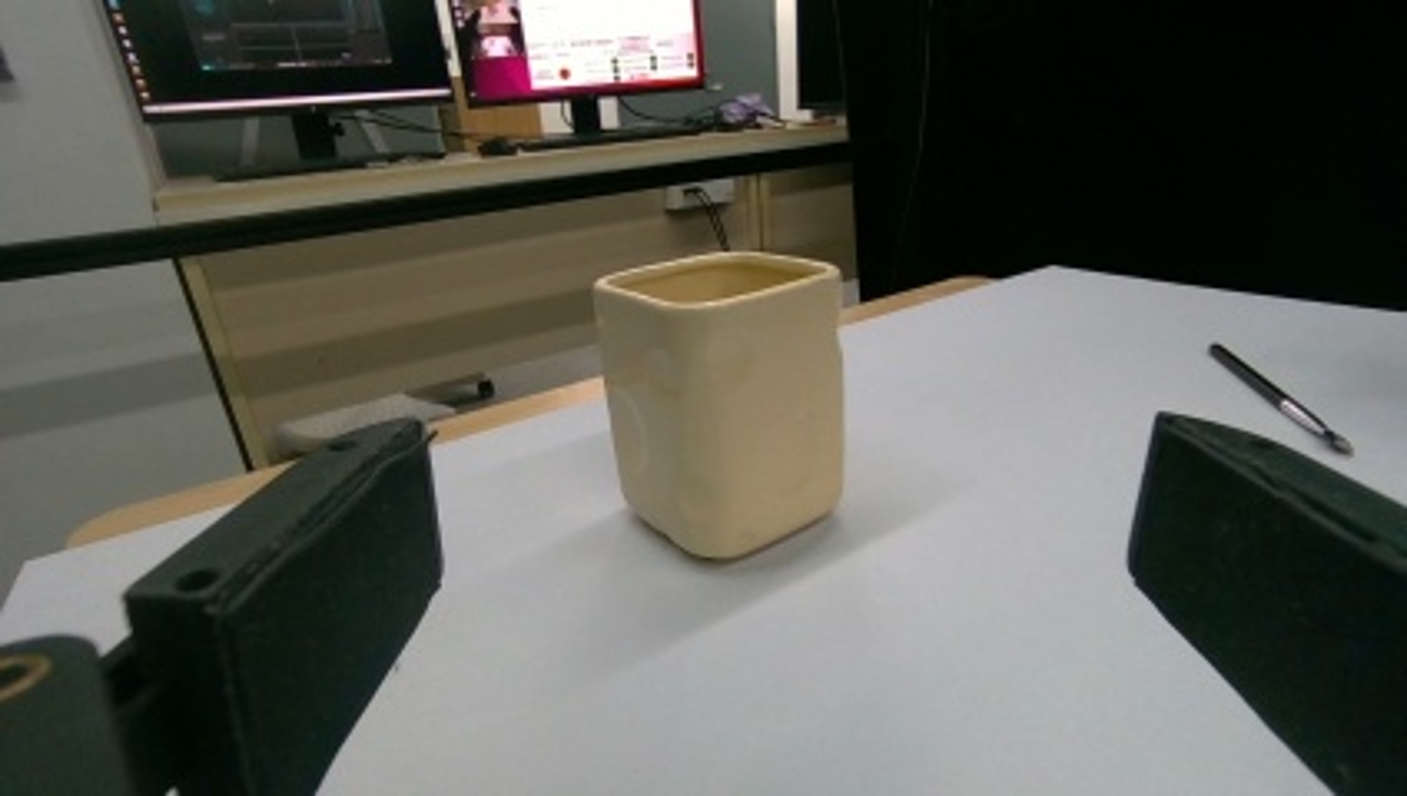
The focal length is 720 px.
How wide does the hand have to open to take the cup at (721, 399) in meters? Answer in JSON.
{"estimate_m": 0.096}
What's the depth to the cup at (721, 399) in meters? Answer in JSON.
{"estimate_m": 0.257}
Estimate depth: the brush at (1279, 399). [meters] Answer in JSON.
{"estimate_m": 0.380}
